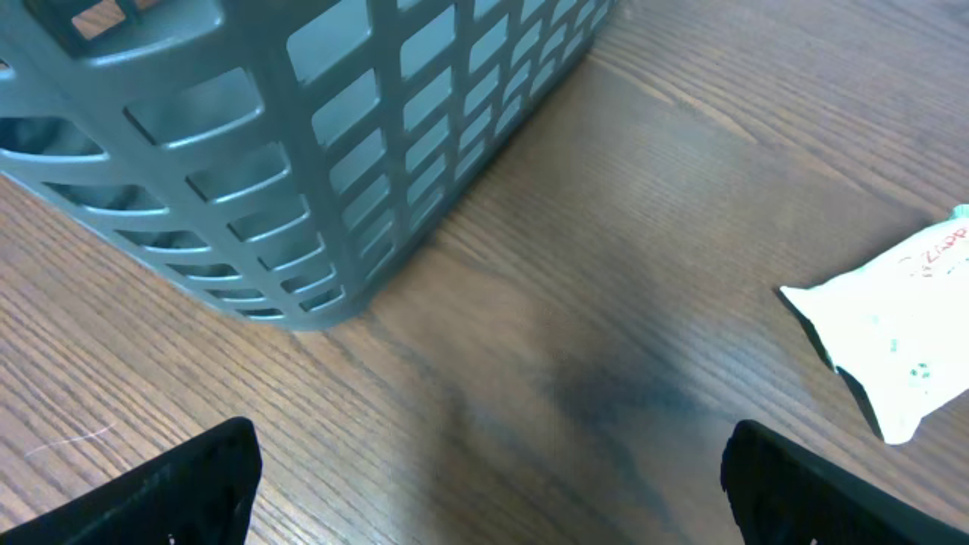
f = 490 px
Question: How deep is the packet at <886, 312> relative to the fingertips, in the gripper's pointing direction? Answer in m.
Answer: about 0.144 m

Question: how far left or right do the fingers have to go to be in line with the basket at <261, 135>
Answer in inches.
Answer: left by 1.9 in

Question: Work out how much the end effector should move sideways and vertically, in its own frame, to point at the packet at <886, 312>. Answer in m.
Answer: right by 0.204 m, then down by 0.055 m

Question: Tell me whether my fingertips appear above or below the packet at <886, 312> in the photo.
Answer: below

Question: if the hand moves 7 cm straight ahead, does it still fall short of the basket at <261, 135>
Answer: no

